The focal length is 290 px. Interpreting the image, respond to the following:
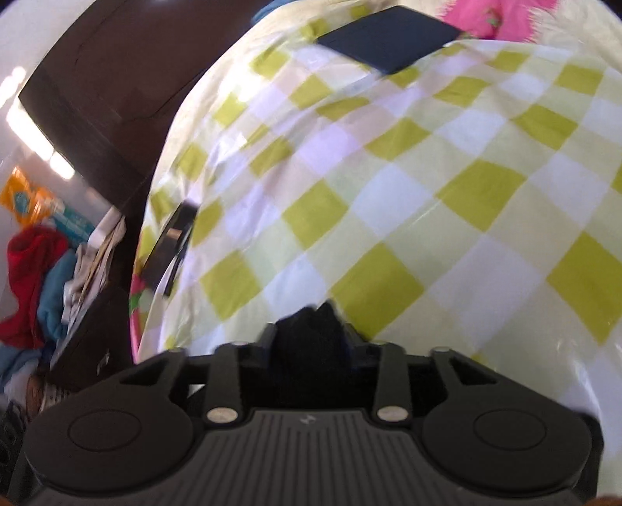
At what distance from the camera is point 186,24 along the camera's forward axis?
18.81 inches

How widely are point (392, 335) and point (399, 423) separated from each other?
11.2 cm

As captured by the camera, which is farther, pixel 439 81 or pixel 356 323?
pixel 439 81

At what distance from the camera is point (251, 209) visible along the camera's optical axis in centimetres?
28.5

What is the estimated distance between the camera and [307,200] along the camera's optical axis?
0.26 meters

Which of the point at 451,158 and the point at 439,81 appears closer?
the point at 451,158

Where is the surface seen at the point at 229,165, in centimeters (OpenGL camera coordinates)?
(-9.9, 13.5, -37.8)

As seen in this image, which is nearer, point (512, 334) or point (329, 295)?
point (512, 334)

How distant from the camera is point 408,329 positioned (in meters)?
0.16

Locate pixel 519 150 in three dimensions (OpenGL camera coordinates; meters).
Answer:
(0.167, 0.087, -0.168)

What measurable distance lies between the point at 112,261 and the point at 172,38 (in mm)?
547

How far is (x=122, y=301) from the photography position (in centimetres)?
55.1

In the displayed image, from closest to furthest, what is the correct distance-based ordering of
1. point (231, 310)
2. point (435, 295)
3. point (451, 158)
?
point (435, 295) → point (451, 158) → point (231, 310)

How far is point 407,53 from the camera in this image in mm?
328

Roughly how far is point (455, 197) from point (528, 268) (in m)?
0.07

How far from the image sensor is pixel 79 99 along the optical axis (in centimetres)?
48.4

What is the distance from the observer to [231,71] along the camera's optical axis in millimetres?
418

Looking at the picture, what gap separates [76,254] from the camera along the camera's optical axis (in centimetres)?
65.0

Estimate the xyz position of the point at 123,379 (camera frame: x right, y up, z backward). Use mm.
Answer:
(-49, -32, -66)

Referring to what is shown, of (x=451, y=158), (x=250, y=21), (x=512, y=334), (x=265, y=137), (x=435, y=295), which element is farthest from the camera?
(x=250, y=21)

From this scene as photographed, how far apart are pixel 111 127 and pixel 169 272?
472mm

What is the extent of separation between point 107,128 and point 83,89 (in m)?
0.14

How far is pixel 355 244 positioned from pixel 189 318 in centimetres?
17.1
